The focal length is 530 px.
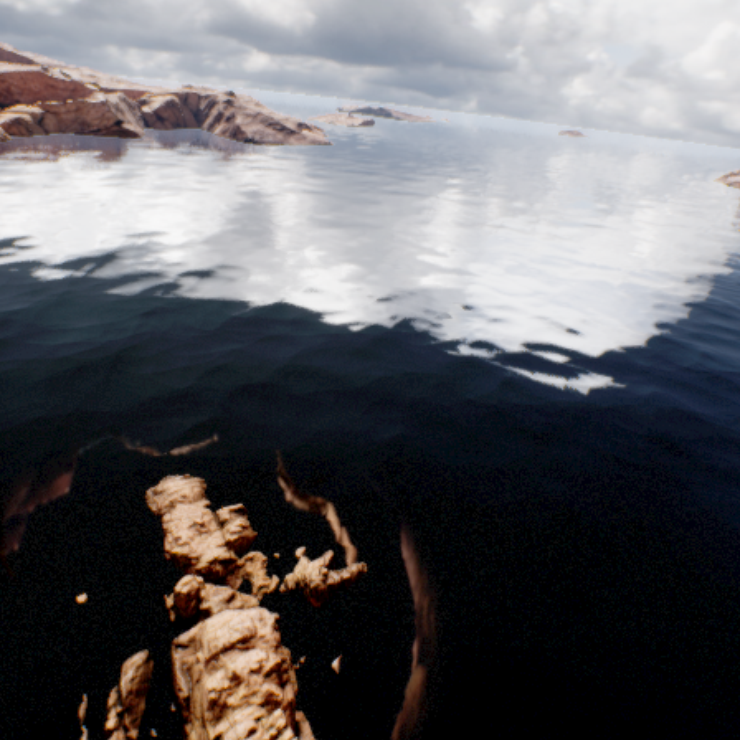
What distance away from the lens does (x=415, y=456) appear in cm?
2827

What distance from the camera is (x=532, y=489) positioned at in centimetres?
2752

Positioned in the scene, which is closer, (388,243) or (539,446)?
(539,446)

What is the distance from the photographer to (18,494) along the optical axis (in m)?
21.7

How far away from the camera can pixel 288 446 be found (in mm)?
27259

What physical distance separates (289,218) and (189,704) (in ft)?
195

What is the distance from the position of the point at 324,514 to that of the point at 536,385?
19.3 m

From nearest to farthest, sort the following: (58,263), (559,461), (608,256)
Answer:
1. (559,461)
2. (58,263)
3. (608,256)

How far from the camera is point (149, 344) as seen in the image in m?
34.0

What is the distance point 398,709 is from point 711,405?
31285 millimetres

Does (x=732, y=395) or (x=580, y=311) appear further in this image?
(x=580, y=311)

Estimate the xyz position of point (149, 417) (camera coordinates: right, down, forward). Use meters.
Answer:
(-11.80, 2.50, 27.52)

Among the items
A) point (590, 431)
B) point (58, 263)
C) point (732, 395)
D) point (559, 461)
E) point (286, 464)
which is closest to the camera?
point (286, 464)

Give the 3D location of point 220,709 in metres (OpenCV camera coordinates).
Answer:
(-3.98, 8.87, 14.40)

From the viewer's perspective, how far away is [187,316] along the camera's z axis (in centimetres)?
3840

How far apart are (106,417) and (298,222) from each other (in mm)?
44867

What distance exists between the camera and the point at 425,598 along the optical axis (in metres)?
21.0

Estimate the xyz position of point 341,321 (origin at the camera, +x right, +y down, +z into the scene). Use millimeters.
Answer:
(-2365, -3905, 41506)

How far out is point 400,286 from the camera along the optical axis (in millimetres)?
50196

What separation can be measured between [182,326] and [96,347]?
6221 mm

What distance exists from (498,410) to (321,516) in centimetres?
1448

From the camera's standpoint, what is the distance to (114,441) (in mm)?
25447

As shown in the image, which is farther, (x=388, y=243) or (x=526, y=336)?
(x=388, y=243)
